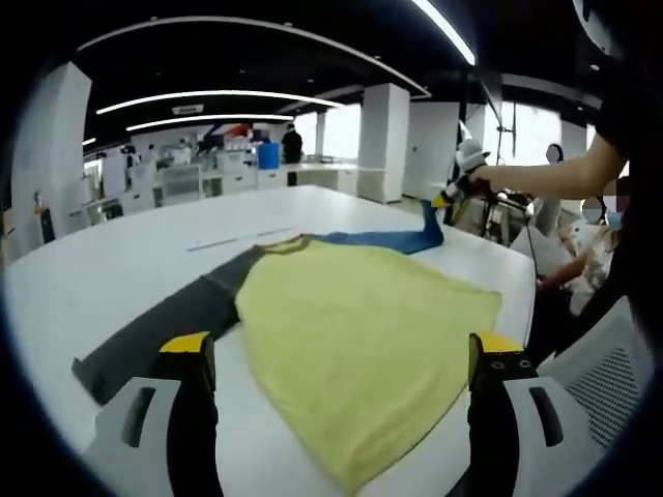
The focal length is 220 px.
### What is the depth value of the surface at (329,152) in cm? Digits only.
586

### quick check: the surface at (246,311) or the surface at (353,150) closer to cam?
surface at (246,311)

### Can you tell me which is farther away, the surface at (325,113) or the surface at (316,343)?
surface at (325,113)

